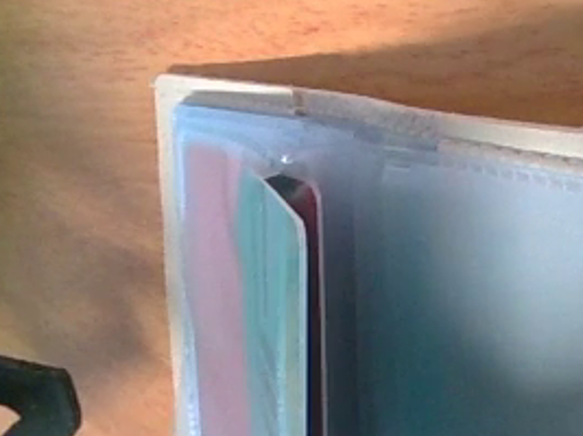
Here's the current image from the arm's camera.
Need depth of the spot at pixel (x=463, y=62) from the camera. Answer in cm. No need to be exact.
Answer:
12
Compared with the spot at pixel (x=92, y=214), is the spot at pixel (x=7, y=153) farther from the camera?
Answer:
yes
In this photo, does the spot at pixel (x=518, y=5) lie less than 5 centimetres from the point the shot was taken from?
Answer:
no
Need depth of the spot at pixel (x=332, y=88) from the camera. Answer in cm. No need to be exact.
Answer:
14
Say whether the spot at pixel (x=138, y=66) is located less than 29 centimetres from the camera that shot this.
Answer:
yes
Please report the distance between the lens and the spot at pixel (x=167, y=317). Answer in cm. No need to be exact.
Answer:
20
